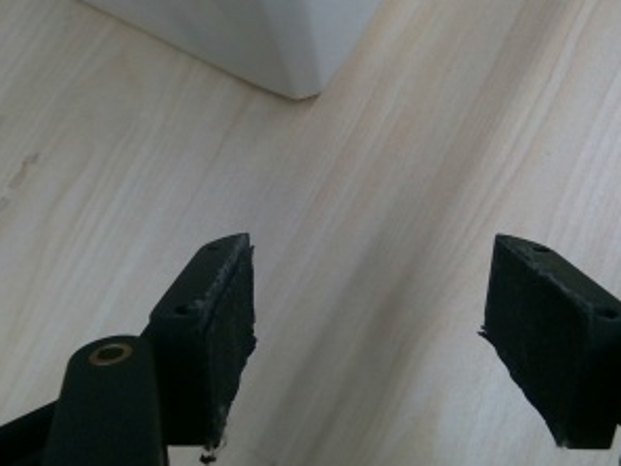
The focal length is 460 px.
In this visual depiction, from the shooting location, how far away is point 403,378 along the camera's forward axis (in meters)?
0.167

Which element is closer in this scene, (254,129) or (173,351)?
(173,351)

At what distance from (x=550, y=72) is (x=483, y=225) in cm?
6.9

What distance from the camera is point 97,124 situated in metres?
0.200

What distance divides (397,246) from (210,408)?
4.56 inches

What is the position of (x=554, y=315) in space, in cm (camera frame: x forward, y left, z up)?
(7.6, -4.2, -1.4)

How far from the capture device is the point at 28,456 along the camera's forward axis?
0.064 metres

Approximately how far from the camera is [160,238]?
0.616 feet

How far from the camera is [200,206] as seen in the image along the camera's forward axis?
18.8 cm

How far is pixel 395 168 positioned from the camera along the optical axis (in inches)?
7.09

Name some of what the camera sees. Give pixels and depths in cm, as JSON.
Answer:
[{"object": "white tub", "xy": [286, 38], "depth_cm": 14.4}]

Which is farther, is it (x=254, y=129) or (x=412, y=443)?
(x=254, y=129)

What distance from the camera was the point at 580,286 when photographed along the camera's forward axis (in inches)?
2.95

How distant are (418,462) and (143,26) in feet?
0.676

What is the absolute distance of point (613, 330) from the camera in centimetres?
6.7

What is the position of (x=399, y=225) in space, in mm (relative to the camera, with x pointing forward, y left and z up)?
(176, -35, 3)

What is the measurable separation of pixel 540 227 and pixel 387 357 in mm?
77

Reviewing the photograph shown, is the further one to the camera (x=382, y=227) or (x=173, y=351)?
(x=382, y=227)
